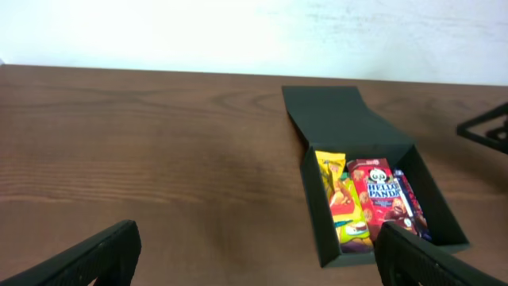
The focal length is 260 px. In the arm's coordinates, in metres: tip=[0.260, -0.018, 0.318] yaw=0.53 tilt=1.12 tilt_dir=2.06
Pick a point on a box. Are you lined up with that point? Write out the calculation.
Box: at (339, 127)
Spot straight below the gripper: below the picture
Error right in the picture: about 0.190 m
Error up in the picture: about 0.305 m
Picture right, in the arm's axes = (cos(yaw), sin(yaw)) = (cos(0.53), sin(0.53)) = (0.863, 0.506)
Picture up, in the arm's axes = (-sin(yaw), cos(yaw)) = (-0.506, 0.863)
Move = error right * picture right + error up * picture up = 0.190 * (0.863, 0.506) + 0.305 * (-0.506, 0.863) = (0.010, 0.359) m
New position = tip + move = (0.260, -0.018) + (0.010, 0.359) = (0.270, 0.341) m
Distance to move = sqrt(0.010^2 + 0.359^2) = 0.359 m
Lined up (within 0.02 m)? 0.359 >= 0.02, so no
